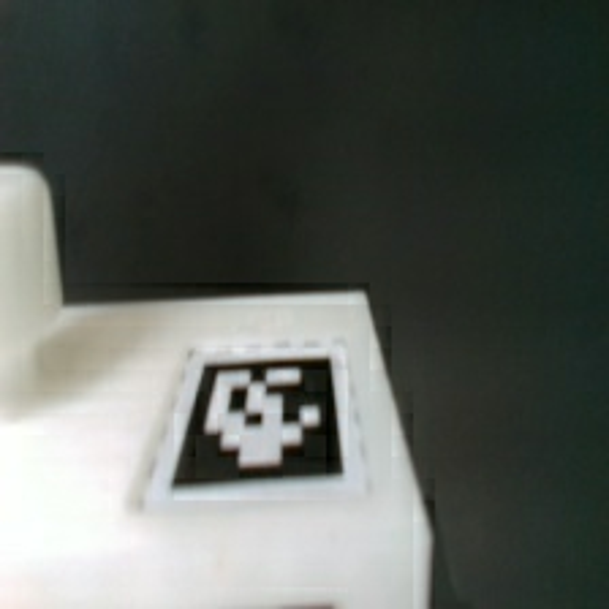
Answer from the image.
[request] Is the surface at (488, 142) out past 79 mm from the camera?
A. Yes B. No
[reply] A. Yes
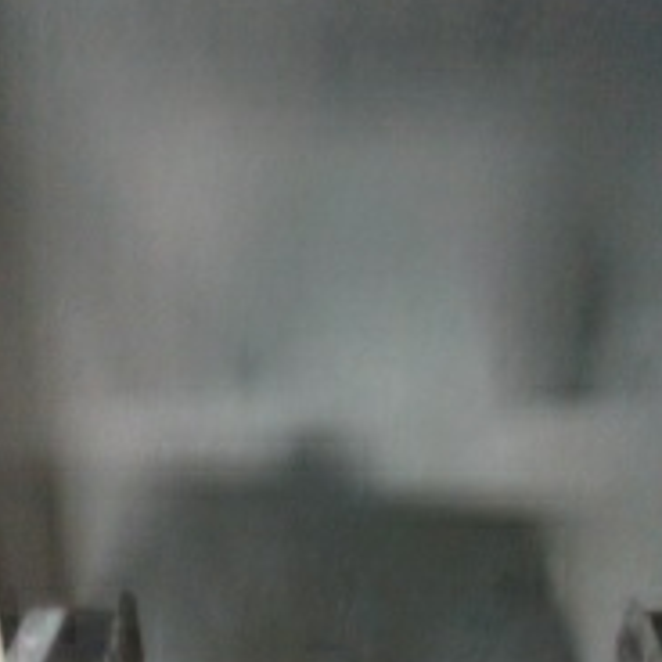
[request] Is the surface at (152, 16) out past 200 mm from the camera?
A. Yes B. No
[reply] B. No
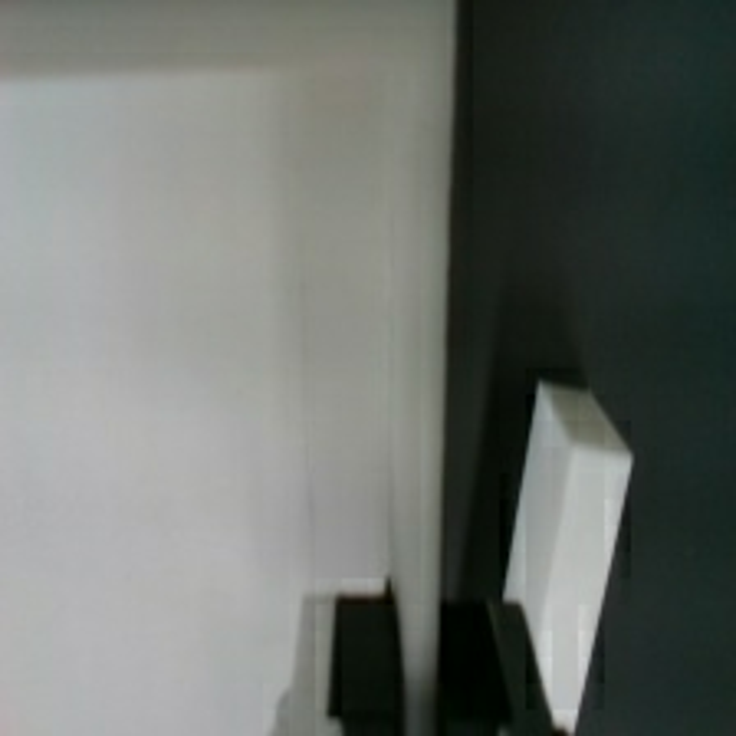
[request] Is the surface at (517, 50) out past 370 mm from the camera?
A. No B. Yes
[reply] A. No
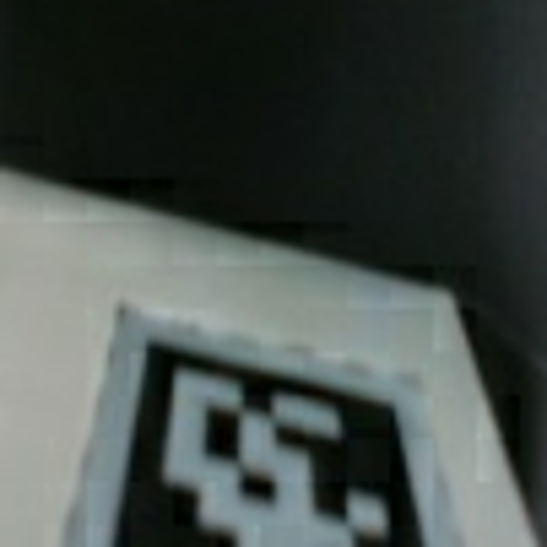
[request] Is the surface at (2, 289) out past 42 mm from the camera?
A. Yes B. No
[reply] A. Yes
